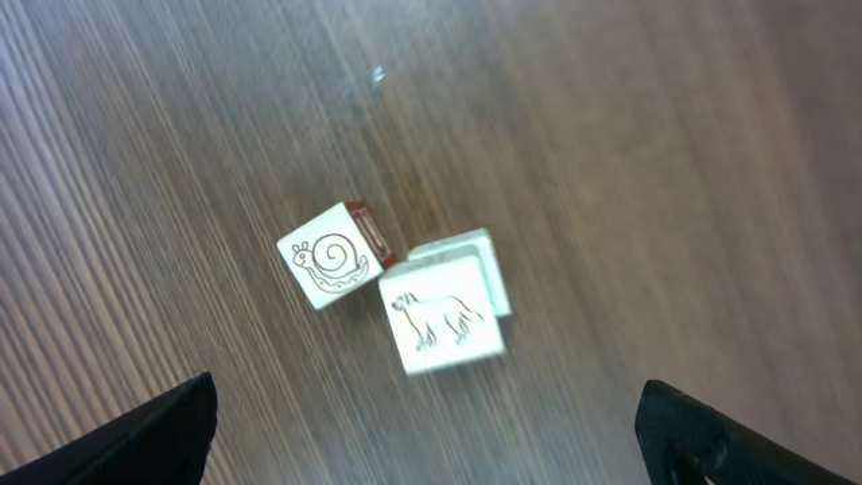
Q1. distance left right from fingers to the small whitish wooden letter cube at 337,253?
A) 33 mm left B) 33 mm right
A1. A) 33 mm left

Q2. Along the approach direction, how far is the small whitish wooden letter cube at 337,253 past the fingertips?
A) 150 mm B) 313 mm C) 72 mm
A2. C) 72 mm

